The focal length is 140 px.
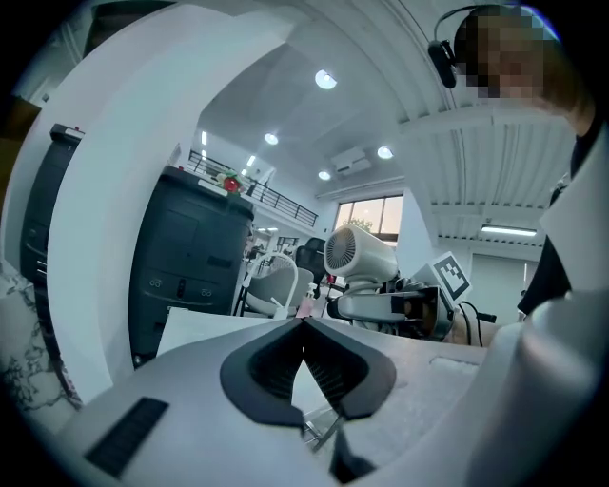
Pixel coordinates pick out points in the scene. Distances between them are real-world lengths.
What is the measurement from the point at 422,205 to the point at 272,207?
545.5 centimetres

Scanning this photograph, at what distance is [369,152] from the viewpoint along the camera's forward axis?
4.199m

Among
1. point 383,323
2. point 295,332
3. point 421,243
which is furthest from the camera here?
point 421,243

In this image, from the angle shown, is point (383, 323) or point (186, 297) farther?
point (186, 297)

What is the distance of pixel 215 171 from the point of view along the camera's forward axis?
474.6 cm

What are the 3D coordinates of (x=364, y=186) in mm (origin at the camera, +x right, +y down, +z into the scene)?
(2472, -2347, 5393)

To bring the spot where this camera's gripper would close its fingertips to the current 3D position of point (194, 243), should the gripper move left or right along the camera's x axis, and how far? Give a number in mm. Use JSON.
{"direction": "left", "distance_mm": 497}

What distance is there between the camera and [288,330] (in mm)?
87

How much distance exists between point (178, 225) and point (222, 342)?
26.42 inches

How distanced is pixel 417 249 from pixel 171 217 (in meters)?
5.006

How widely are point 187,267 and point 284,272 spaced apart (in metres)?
0.530

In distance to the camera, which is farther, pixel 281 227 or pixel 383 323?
pixel 281 227

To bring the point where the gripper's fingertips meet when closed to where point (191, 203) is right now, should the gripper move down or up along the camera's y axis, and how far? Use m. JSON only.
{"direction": "up", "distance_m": 0.233}

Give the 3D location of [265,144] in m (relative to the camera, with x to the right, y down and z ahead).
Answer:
(-1.481, -3.858, 4.774)

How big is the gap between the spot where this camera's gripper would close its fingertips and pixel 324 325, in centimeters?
2.0

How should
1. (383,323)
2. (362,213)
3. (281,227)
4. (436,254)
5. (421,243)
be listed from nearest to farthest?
(383,323) < (436,254) < (421,243) < (362,213) < (281,227)

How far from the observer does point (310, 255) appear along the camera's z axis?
5.883 feet

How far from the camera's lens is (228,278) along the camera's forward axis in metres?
0.682

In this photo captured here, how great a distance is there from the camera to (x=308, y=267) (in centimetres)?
181.7

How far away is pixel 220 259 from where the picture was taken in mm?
640

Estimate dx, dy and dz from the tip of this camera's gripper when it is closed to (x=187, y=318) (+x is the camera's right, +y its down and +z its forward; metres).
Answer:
(-0.452, 0.230, 0.312)

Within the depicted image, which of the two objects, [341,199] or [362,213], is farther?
[341,199]

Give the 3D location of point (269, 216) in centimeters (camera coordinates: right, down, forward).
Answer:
(-154.6, -123.7, 622.7)

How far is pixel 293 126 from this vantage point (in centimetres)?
399.8

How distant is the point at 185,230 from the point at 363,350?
0.722 meters

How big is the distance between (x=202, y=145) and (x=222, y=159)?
3.313 ft

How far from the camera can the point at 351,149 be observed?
4316 millimetres
